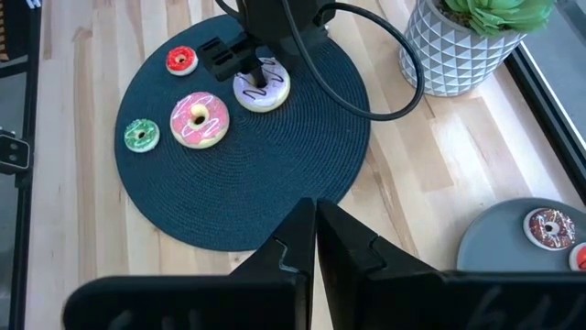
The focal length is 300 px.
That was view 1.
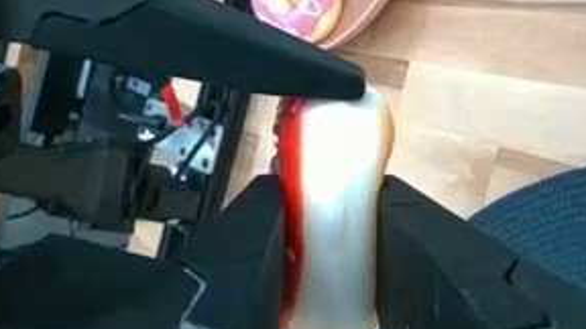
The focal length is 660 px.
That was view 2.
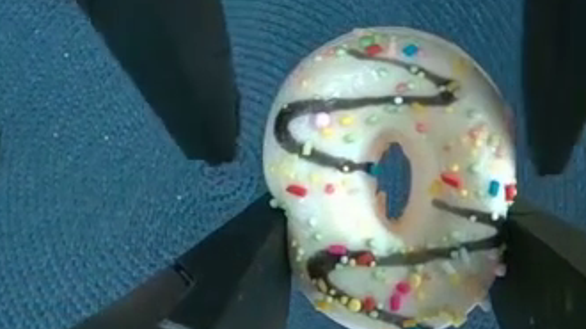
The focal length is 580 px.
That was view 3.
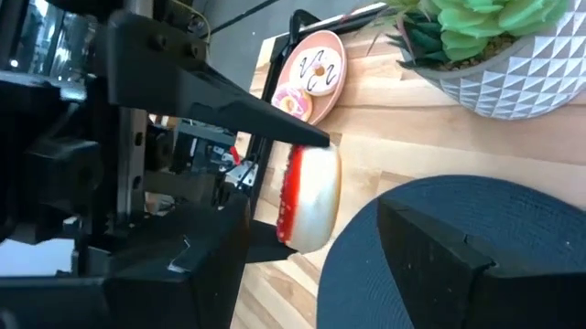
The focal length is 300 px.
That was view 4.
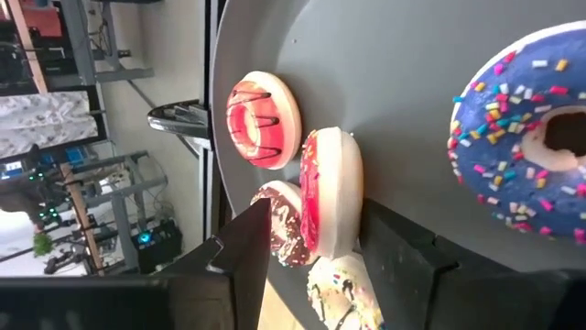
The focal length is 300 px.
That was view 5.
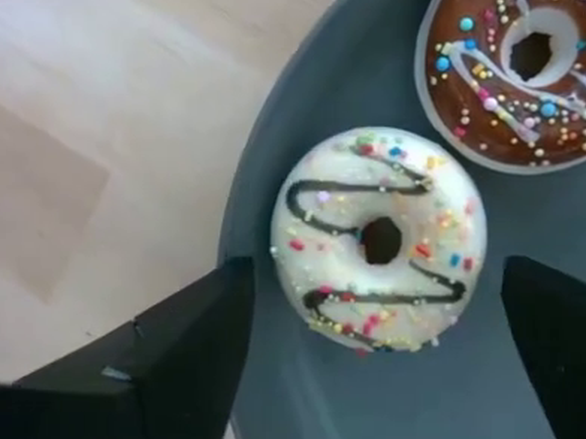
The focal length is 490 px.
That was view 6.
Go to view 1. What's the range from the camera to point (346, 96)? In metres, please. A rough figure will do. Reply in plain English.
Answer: 0.43 meters from the camera.
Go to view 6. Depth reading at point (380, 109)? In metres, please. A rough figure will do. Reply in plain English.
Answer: Estimated at 0.11 meters.
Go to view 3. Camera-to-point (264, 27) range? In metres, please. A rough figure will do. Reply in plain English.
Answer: Point (264, 27) sits about 0.31 meters away.
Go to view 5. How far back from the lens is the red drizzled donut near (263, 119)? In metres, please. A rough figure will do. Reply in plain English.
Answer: 0.14 meters or so.
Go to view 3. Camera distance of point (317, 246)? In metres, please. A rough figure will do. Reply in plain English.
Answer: Point (317, 246) sits about 0.09 meters away.
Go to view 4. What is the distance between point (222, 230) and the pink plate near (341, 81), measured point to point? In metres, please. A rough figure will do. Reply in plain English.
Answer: My estimate is 0.46 meters.
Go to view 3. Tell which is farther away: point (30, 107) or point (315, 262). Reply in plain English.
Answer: The farther one is point (30, 107).
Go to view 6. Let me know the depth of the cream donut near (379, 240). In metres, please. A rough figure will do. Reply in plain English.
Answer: Roughly 0.11 meters.
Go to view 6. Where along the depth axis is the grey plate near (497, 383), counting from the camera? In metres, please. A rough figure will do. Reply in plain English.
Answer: Its depth is about 0.11 meters.
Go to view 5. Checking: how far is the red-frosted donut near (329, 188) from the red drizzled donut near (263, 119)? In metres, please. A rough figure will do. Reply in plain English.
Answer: It comes to 0.05 meters.
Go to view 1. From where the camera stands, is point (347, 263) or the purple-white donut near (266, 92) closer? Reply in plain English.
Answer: Point (347, 263) is closer.
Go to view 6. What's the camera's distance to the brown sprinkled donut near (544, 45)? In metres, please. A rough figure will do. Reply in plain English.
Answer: Roughly 0.10 meters.
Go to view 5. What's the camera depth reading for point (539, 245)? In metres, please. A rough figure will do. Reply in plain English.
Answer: About 0.08 meters.
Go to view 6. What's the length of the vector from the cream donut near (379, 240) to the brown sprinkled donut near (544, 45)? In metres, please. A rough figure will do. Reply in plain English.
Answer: Estimated: 0.05 meters.
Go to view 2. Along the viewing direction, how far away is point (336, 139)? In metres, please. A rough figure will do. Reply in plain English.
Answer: Looks like 0.10 meters.
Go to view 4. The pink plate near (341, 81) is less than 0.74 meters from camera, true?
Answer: Yes
